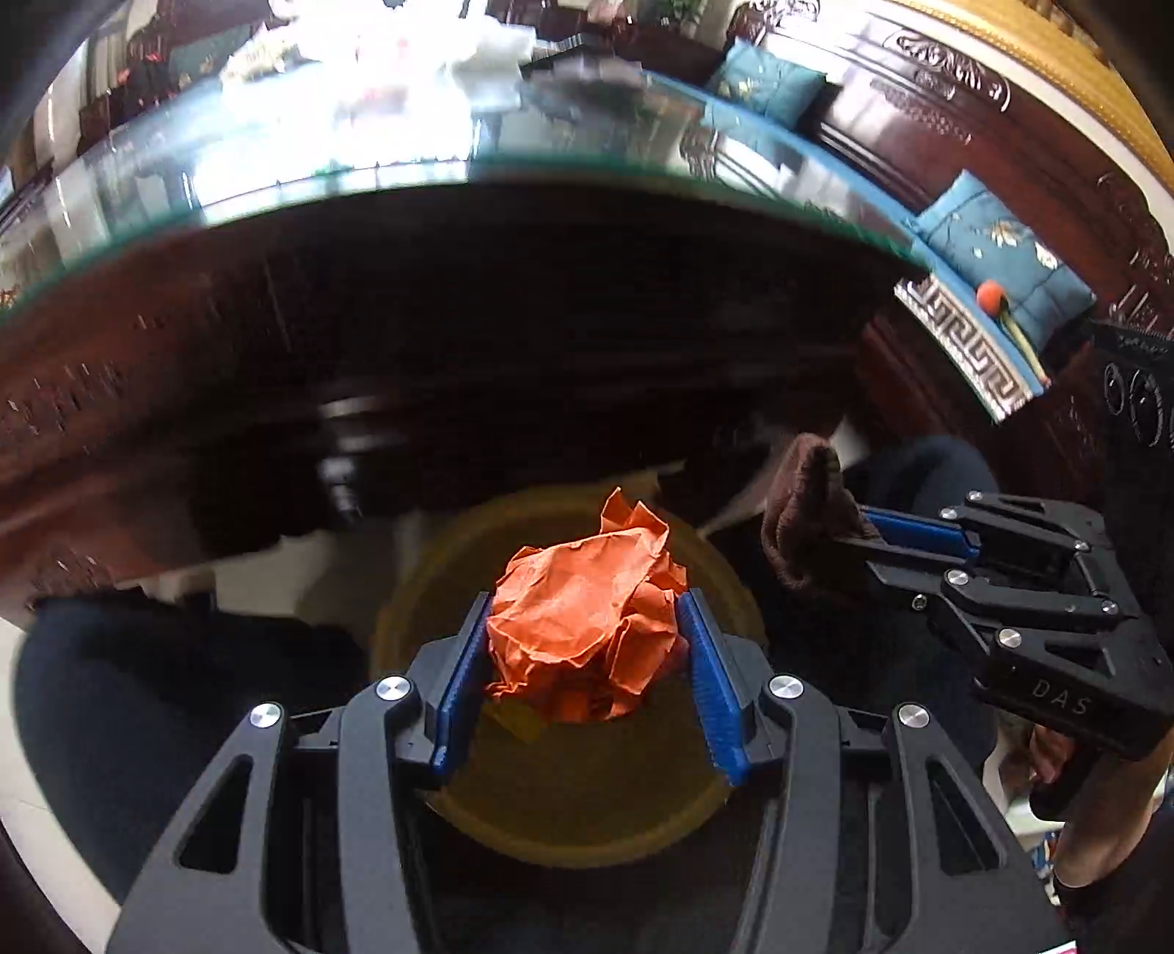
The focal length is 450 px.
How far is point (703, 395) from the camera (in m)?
0.347
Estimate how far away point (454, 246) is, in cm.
17.7
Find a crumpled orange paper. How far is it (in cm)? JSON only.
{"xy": [588, 608], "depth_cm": 9.4}
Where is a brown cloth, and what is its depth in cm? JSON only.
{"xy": [803, 505], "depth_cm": 12.1}
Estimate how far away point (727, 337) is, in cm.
30.9
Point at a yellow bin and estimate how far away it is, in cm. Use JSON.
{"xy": [588, 814], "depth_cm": 25.6}
